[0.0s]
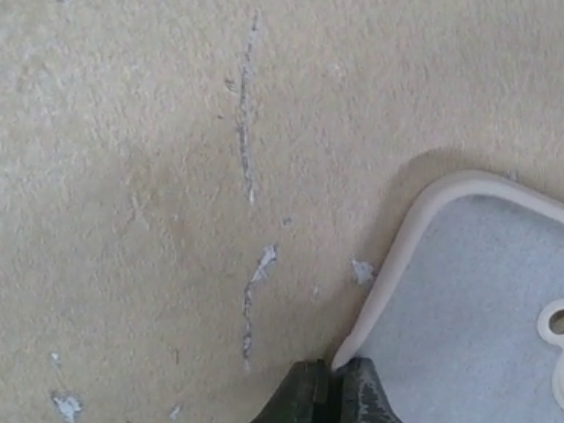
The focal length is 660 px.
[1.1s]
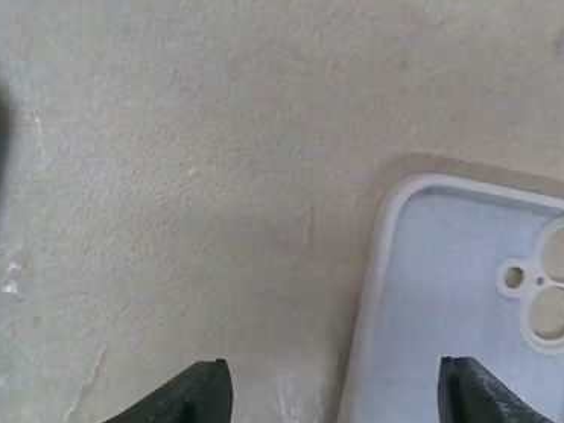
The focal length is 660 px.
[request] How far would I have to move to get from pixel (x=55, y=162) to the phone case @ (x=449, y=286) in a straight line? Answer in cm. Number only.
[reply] 10.7
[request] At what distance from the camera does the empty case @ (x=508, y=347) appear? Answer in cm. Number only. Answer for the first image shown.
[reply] 14.8
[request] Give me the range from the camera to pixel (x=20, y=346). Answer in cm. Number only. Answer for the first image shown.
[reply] 14.2
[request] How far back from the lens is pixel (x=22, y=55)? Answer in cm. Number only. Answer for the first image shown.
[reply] 12.4
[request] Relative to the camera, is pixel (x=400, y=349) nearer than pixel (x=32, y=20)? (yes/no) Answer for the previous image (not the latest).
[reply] no
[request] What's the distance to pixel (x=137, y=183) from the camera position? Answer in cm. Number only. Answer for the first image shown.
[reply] 13.3
